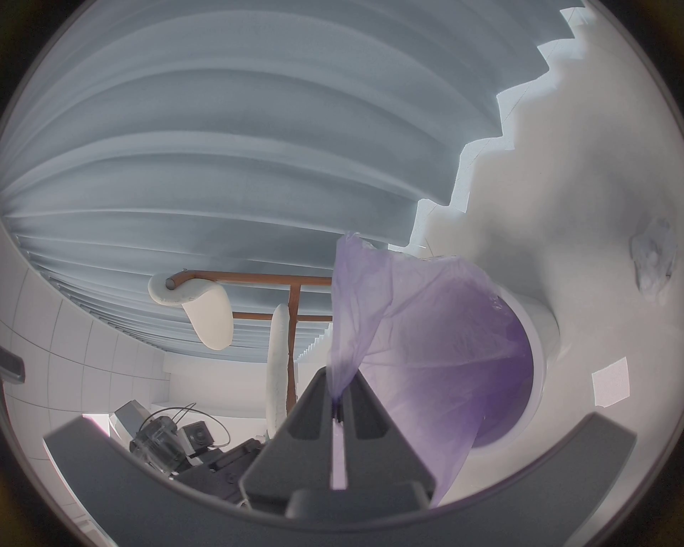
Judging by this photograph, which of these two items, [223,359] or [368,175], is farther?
[223,359]

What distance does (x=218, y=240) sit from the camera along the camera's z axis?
20.90 inches

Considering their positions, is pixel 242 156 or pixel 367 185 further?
pixel 367 185

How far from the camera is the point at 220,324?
2.054 feet

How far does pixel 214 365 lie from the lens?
9.993ft

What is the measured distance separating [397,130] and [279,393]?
598mm

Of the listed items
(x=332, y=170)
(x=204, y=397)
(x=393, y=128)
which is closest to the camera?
(x=393, y=128)

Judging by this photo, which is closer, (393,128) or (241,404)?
(393,128)

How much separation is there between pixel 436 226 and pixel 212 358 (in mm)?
4121

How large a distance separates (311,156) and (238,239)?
37.9cm

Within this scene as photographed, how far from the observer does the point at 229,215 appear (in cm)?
41.9

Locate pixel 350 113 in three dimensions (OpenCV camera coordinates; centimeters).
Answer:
(1.7, -32.4, 29.9)

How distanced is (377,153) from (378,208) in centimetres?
19.7

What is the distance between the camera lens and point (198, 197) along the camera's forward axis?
0.37 metres

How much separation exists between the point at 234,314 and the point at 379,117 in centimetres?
81.1

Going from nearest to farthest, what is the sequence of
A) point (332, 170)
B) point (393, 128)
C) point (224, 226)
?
1. point (393, 128)
2. point (332, 170)
3. point (224, 226)

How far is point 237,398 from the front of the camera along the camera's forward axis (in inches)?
113.40

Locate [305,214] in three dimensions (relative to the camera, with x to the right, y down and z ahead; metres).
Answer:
(-0.096, -0.160, 0.472)

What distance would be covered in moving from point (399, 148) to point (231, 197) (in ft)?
1.37

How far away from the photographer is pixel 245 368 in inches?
120.50

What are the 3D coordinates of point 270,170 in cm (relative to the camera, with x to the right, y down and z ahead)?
(-17.9, -26.4, 41.1)

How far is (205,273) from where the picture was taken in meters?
0.43

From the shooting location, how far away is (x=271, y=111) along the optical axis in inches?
10.24
